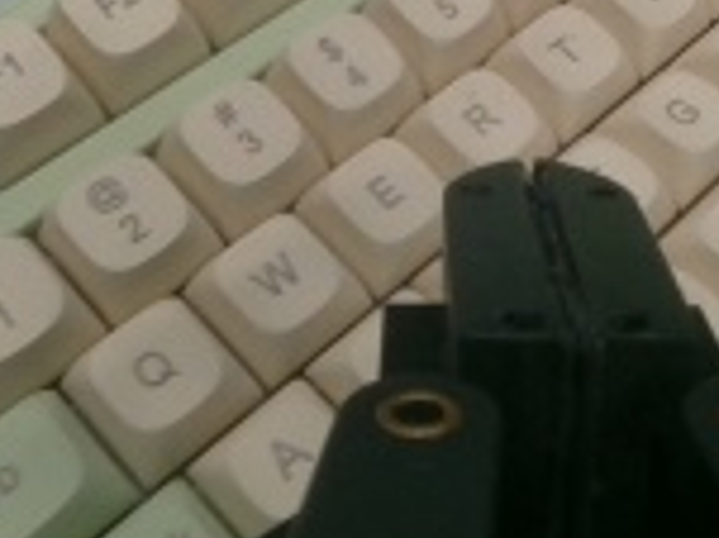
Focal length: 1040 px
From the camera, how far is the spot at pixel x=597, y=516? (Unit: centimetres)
Estimated at 7.6 cm.
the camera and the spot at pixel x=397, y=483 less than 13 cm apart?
Yes
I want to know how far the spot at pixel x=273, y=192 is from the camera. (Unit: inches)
Roughly 5.5 in.
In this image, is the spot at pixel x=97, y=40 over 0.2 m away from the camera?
No
